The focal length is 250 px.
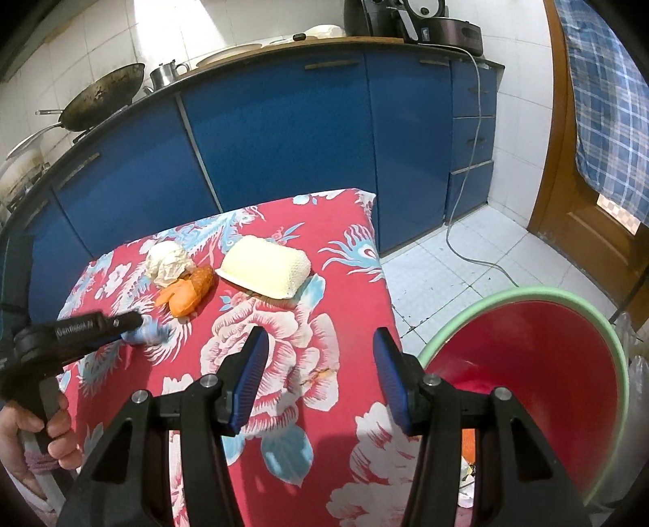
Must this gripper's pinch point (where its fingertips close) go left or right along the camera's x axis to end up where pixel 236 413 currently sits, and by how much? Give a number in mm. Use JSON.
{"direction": "left", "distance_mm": 29}

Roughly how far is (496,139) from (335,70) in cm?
93.2

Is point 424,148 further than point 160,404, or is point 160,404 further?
point 424,148

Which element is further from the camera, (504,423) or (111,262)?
(111,262)

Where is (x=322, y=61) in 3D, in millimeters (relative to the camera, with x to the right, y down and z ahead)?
(0, -498, 447)

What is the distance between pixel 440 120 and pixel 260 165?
64.3 cm

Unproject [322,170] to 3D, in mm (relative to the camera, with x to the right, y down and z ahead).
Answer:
(0, -266, 640)

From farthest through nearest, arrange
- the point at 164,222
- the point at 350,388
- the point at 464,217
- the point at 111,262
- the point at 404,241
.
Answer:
the point at 464,217 → the point at 404,241 → the point at 164,222 → the point at 111,262 → the point at 350,388

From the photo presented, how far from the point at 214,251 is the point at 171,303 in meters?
0.094

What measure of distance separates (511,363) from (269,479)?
0.314 m

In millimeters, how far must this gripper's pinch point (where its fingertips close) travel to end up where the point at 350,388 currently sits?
44

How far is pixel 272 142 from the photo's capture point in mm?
533

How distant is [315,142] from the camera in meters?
0.581

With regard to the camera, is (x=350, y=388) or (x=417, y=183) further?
(x=417, y=183)

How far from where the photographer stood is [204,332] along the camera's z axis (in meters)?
0.194

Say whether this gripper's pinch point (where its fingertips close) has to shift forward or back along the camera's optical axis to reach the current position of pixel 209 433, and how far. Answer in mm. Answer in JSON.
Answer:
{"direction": "back", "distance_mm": 76}

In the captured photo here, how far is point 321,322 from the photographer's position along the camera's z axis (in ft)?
0.599

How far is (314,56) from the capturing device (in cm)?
43.0

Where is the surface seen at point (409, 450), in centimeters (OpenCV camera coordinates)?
(4.8, 10.2, 10.6)

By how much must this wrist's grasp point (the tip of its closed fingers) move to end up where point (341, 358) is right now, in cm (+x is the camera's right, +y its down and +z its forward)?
(1.1, 2.4, 2.9)

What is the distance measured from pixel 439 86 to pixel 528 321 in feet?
2.654

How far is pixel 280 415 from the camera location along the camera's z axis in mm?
136

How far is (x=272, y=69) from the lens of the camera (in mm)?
419

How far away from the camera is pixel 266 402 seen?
0.472 ft

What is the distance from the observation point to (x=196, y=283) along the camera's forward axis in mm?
203

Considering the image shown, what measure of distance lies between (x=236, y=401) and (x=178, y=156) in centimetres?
56.1

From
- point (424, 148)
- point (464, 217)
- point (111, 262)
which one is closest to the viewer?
point (111, 262)
